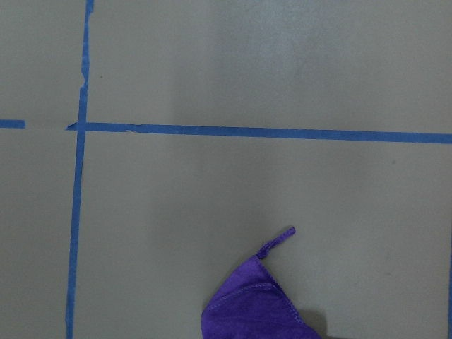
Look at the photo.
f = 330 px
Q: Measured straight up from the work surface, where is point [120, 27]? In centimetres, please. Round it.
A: 0 centimeters
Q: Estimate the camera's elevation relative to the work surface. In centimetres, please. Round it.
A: 35 centimeters
